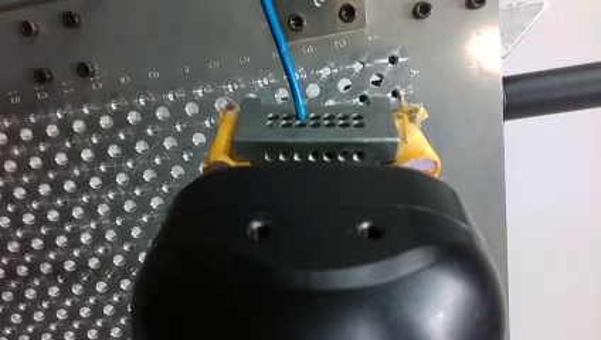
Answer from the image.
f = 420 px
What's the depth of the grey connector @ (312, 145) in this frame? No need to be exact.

about 12 cm

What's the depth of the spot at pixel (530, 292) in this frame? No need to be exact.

about 32 cm

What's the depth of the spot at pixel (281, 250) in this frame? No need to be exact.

about 7 cm

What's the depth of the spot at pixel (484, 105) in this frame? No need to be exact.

about 26 cm

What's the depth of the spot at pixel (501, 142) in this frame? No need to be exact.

about 27 cm

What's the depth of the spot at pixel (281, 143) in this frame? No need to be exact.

about 12 cm

